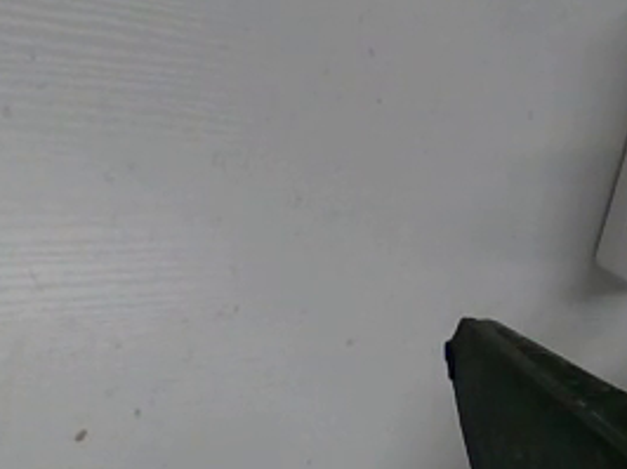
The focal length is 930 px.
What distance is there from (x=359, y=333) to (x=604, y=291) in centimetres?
16.8

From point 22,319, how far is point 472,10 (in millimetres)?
218

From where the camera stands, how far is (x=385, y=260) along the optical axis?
41.3 centimetres

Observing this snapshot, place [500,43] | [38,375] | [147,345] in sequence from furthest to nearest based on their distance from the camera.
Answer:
[500,43]
[147,345]
[38,375]

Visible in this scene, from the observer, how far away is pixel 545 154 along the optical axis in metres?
0.446

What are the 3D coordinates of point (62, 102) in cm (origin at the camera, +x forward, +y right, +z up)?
(29.7, -8.3, 4.3)

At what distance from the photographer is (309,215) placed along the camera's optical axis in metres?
0.378

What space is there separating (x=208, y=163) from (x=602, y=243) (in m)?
0.248

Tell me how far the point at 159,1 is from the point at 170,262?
0.099 meters

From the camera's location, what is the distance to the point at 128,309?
0.344m

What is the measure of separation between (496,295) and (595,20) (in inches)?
5.40

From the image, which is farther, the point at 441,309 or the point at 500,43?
the point at 441,309

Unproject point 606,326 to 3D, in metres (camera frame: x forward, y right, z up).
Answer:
(0.534, 0.162, -0.051)

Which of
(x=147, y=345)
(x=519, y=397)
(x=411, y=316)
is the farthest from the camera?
(x=411, y=316)

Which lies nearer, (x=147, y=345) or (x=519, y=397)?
(x=519, y=397)

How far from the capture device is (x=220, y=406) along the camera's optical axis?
1.281ft

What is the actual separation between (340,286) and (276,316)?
0.033 meters

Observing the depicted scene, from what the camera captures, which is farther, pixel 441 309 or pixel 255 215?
pixel 441 309

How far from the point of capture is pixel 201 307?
1.194ft

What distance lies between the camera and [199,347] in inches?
14.62

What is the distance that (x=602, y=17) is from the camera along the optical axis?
0.432m

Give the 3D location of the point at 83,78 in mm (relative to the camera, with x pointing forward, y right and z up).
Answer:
(298, -76, 51)

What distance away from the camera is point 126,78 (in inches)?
12.09
